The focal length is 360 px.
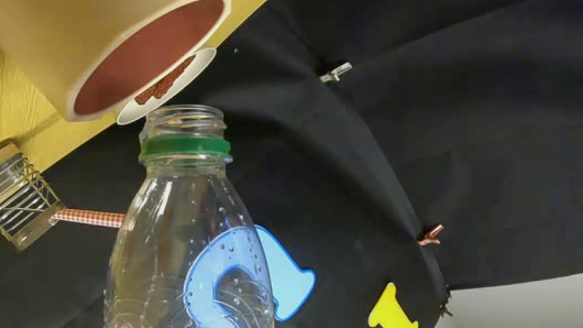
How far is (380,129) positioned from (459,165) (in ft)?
1.013

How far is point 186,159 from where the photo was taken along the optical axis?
108 mm

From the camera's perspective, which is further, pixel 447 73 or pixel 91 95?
pixel 447 73

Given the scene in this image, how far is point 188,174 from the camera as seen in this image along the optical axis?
10.9 cm

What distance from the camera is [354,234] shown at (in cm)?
107.0

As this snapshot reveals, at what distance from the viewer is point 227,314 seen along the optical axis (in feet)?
0.314

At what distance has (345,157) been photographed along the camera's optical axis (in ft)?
3.725

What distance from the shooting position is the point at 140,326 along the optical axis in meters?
0.088

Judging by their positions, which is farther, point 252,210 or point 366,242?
point 366,242

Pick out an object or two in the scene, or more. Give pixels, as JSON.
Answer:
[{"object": "clear uncapped bottle", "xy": [189, 293]}]

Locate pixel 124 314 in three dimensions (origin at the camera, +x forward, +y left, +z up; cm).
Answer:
(9.1, 4.9, -5.1)

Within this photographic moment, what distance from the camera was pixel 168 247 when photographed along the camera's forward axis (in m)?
0.096

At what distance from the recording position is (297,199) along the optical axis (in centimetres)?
94.8

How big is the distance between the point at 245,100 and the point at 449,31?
24.66 inches

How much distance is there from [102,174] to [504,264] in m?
1.550

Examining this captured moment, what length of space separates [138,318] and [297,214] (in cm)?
84.9

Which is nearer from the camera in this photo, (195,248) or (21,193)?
(195,248)

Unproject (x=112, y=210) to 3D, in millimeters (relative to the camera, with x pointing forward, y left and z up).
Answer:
(613, 334, -96)
